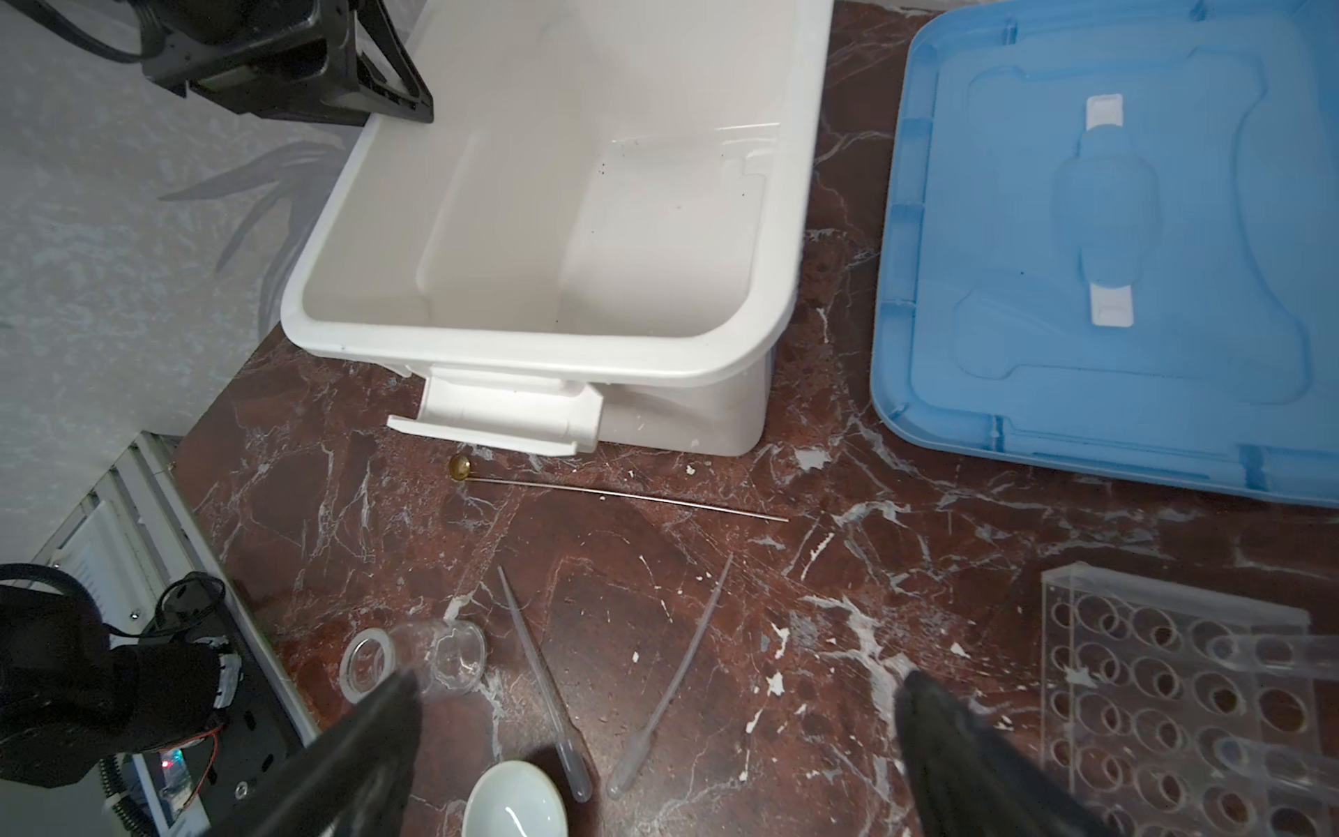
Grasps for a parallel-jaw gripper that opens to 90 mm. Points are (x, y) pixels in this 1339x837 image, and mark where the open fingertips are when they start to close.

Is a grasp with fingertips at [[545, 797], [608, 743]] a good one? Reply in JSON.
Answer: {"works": true}

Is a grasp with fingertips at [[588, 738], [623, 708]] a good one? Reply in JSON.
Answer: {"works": false, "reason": "misses"}

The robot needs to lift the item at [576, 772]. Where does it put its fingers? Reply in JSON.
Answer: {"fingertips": [[560, 787], [596, 757]]}

